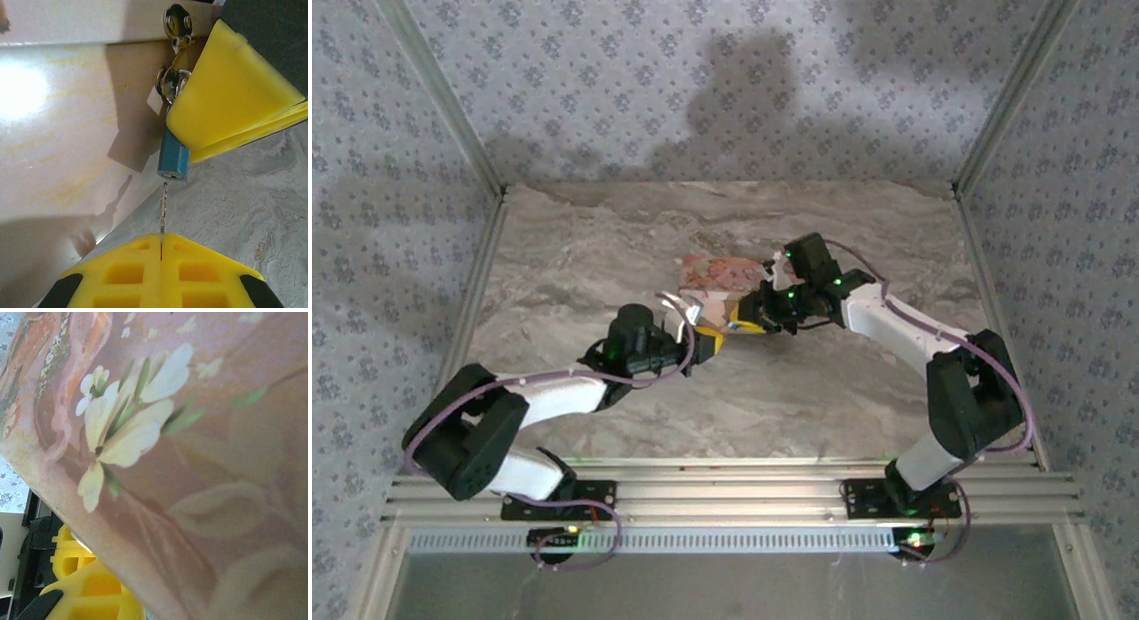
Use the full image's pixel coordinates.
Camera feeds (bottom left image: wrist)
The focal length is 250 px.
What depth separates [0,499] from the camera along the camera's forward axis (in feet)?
2.023

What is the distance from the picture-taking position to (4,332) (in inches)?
21.46

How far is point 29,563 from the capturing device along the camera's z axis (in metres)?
0.158

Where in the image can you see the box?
(225, 440)

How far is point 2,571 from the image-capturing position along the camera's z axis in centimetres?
15.7

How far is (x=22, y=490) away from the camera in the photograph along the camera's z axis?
64.0 centimetres

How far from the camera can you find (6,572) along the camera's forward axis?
158 mm
